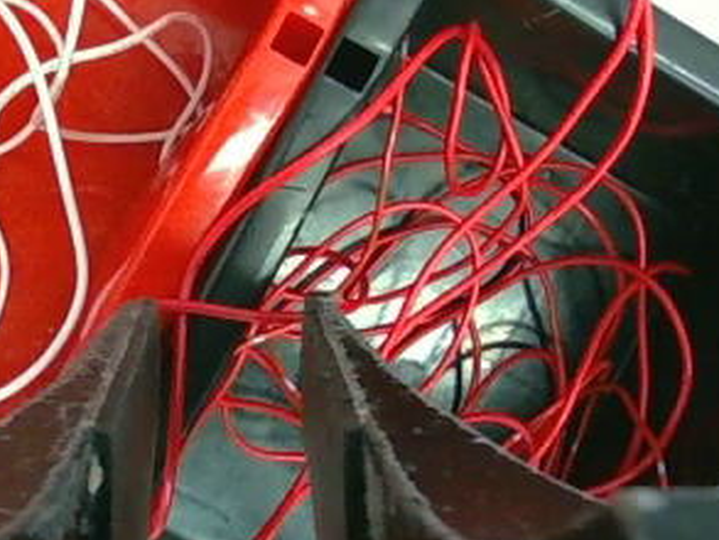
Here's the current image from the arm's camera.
**how much farther is the spot at (18, 364) compared to the spot at (82, 359)**
10.3 cm

**how much farther is the spot at (536, 119) compared to the spot at (678, 506)**
18.7 cm

**If you stretched a string from the spot at (18, 364) straight to the spot at (82, 359), how long would it be?**
11.4 cm

**What's the range from the camera to the spot at (658, 271)?**
22.4 cm

**Give me the direct distance from the spot at (678, 506) to the spot at (658, 271).**
19.6 cm

**Can you estimate how far the spot at (536, 119) is from the spot at (705, 310)?**
5.8 cm

